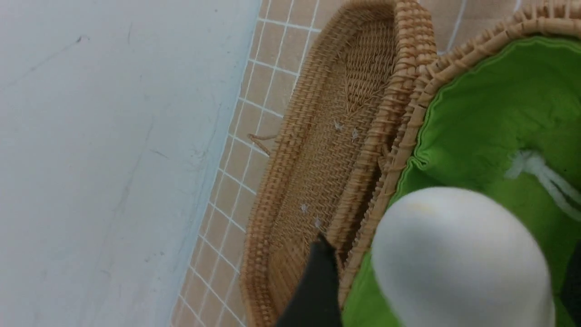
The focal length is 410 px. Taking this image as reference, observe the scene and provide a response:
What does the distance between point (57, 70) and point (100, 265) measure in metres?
0.23

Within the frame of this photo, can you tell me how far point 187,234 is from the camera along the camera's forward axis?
1.817 ft

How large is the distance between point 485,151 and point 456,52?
56 millimetres

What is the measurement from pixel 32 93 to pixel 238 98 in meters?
0.23

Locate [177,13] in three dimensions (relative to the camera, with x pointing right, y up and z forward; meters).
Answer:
(-0.126, 0.168, 0.446)

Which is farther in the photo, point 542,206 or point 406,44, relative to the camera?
point 406,44

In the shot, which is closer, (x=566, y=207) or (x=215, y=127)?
(x=566, y=207)

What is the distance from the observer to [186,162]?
51.5cm

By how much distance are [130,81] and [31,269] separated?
22.2 centimetres

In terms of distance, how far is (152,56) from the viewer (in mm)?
444

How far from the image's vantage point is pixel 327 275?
0.10m

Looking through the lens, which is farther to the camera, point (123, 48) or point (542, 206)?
point (123, 48)

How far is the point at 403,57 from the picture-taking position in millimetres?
257

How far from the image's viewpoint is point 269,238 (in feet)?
1.25

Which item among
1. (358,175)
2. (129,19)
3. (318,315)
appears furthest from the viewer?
(129,19)

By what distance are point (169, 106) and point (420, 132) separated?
0.35 meters

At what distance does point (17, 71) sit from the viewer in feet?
1.20

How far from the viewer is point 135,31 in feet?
1.39

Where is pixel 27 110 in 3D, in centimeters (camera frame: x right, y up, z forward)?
(-24.6, 5.3, 38.0)

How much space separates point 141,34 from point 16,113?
14.1 centimetres

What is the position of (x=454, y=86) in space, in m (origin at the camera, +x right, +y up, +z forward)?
(0.074, 0.038, 0.191)

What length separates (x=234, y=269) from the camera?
496mm

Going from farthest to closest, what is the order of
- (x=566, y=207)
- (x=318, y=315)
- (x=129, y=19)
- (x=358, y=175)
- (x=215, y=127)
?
(x=215, y=127) → (x=129, y=19) → (x=358, y=175) → (x=566, y=207) → (x=318, y=315)
